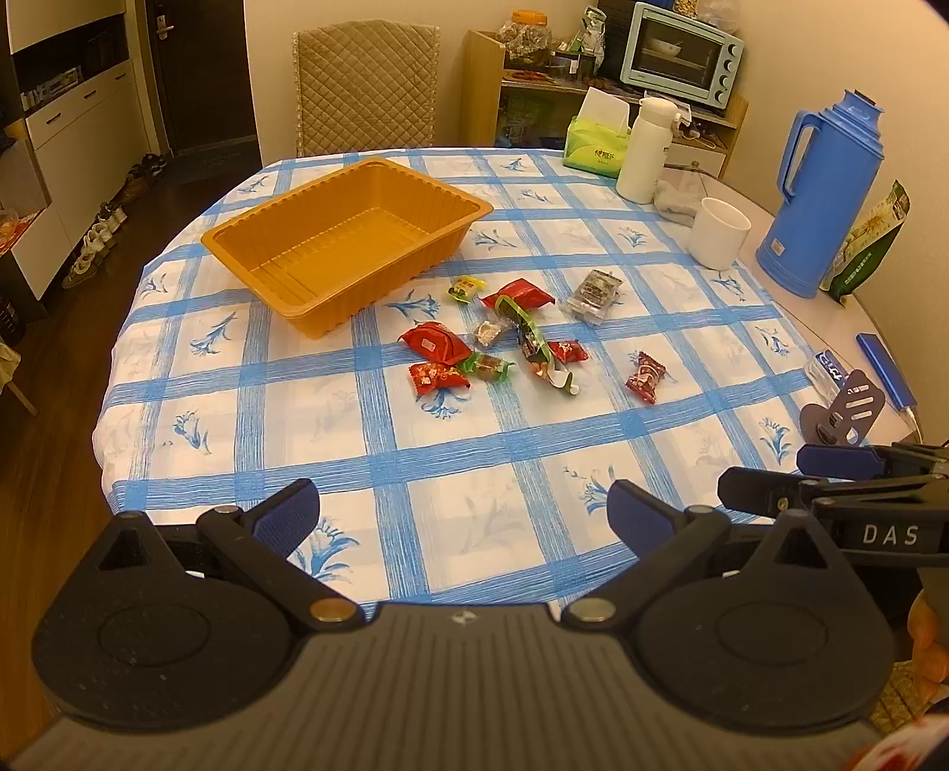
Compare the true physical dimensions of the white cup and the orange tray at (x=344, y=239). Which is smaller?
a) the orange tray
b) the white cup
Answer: b
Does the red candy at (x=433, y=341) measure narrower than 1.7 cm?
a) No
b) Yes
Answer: a
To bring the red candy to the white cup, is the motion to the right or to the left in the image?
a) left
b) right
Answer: b
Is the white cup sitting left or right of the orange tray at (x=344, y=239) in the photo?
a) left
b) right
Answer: b
